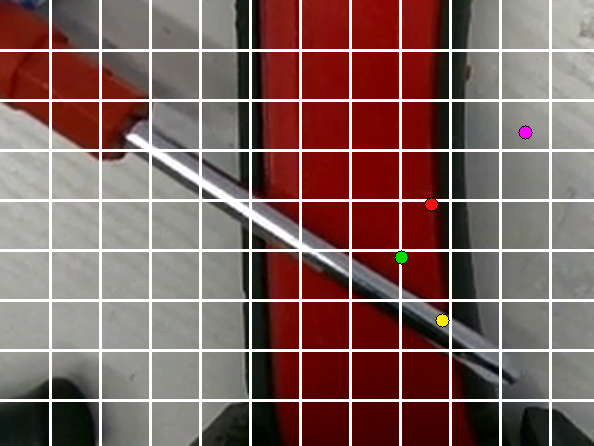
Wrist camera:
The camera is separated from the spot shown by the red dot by 0.124 meters.
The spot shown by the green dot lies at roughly 0.125 meters from the camera.
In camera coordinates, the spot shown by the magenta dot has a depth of 0.137 meters.
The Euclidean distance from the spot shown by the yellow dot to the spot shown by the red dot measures 0.016 meters.
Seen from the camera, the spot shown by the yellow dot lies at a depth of 0.125 meters.
